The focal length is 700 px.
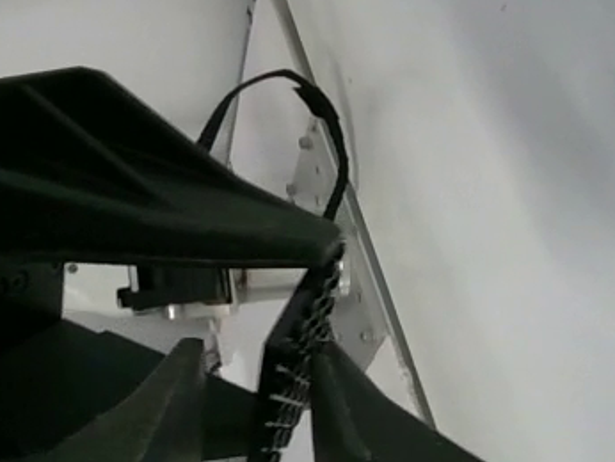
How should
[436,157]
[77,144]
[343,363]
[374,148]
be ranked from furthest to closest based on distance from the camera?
[374,148] → [436,157] → [77,144] → [343,363]

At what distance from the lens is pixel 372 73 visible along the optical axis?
1.541 ft

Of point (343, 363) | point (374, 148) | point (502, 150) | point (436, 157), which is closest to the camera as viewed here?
point (343, 363)

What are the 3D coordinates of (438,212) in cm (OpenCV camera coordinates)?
(7.3, -1.0, 39.6)

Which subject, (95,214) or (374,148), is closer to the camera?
(95,214)

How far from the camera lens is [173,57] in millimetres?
813

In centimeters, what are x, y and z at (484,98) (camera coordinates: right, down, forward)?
(8.5, -6.4, 34.5)

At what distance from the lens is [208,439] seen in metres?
0.164

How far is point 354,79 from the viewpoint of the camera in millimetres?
502

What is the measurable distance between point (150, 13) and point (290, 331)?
0.678m

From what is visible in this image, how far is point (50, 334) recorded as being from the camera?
19.2 cm

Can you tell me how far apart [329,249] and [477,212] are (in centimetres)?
22.2

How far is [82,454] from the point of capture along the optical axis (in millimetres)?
82

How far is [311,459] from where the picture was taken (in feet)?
2.151

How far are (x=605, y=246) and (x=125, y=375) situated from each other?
7.38 inches

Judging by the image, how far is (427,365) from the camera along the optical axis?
423mm

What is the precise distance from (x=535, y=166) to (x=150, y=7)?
55.8 cm

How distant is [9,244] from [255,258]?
4.8cm

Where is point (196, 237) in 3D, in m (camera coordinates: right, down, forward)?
(-0.022, 0.001, 0.139)

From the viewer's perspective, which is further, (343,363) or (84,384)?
(84,384)

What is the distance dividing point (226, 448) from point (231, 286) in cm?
33.4

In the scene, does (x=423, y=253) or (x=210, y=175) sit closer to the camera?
(x=210, y=175)

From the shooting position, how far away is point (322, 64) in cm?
56.4
